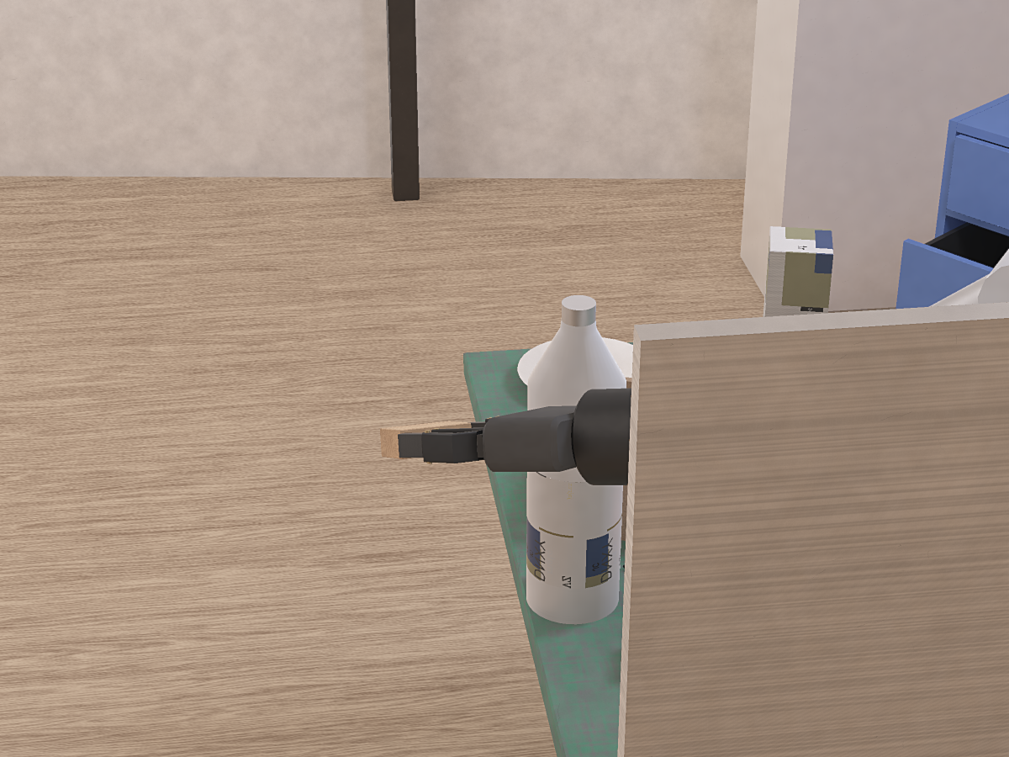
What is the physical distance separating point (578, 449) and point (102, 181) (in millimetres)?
3094

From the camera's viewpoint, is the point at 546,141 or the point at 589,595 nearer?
the point at 589,595

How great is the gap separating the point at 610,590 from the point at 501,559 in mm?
1217

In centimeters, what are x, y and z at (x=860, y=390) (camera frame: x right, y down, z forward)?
(21.0, 0.7, 109.0)

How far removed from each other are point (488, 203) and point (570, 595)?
8.369 feet

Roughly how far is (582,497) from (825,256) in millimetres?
490

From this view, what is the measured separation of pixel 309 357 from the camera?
3.53 m

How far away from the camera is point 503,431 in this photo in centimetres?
140.9

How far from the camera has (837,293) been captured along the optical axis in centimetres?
367.7

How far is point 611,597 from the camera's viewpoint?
1727 millimetres

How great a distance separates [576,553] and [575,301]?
0.24 m

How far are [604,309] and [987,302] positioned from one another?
8.311ft

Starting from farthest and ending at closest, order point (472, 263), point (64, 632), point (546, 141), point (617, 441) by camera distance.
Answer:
1. point (546, 141)
2. point (472, 263)
3. point (64, 632)
4. point (617, 441)

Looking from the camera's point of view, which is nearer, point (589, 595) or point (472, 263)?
point (589, 595)

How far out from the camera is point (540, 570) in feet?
5.60

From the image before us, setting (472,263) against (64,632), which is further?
(472,263)

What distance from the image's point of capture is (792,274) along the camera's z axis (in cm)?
199.8

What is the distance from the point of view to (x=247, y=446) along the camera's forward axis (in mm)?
3238

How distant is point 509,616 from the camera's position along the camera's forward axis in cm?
279.7

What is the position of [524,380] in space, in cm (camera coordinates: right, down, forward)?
(2.2, 0.2, 209.4)

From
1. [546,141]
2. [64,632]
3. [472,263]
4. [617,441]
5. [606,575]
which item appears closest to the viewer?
[617,441]

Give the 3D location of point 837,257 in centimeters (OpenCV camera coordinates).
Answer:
(65.4, -23.7, 363.9)

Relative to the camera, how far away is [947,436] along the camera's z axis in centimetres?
111.3
